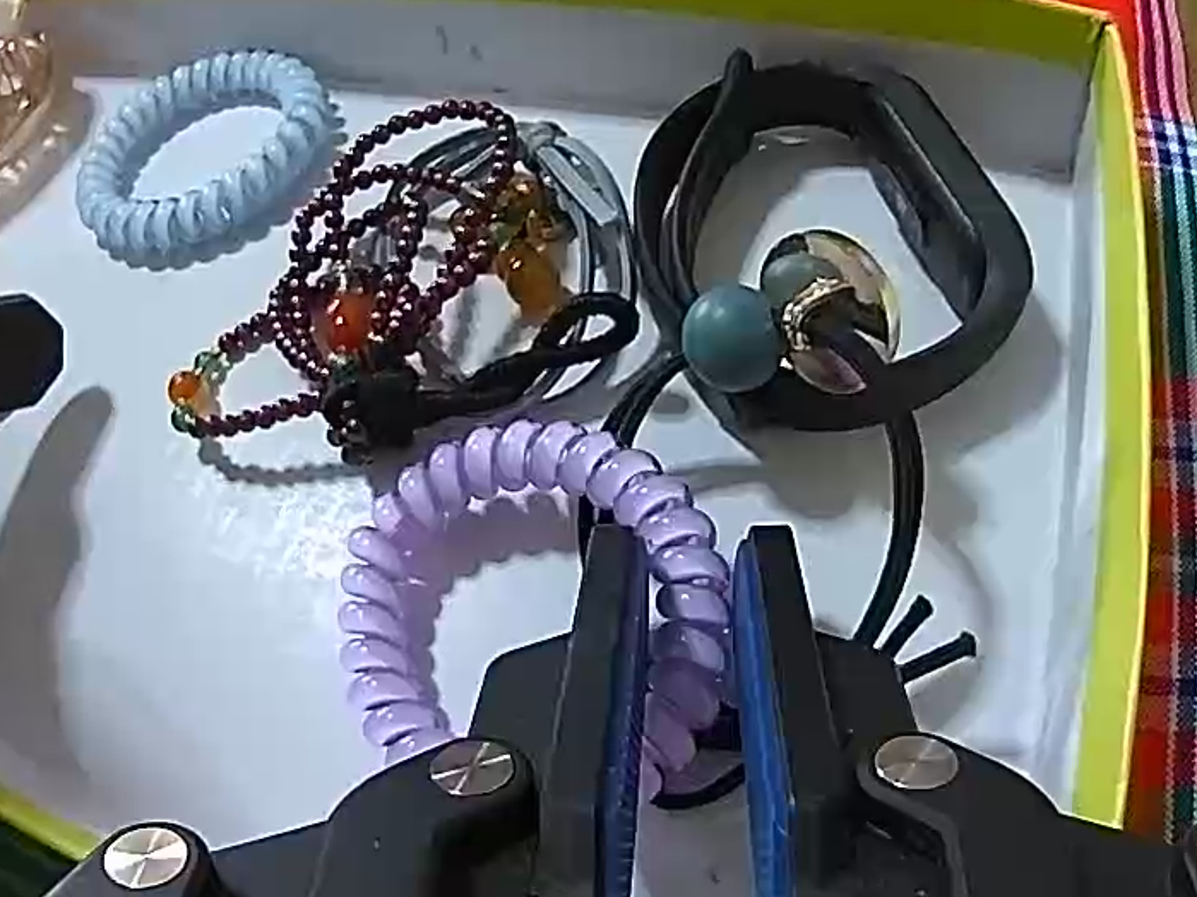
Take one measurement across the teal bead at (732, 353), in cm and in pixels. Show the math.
Actual span ≈ 1.3 cm
Endpoints: (716, 286), (741, 391)
Span in pixels = √((741 - 716)² + (391 - 286)²) = 108 px
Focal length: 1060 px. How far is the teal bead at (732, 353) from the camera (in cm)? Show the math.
Depth = focal length × actual span / span in pixels = 1060 × 1.3 / 108 = 12.8 cm
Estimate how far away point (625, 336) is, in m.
0.151
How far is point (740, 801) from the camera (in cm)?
11.9
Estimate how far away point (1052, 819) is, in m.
0.069
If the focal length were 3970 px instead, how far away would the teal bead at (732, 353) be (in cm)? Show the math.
Depth = focal length × actual span / span in pixels = 3970 × 1.3 / 108 = 47.8 cm
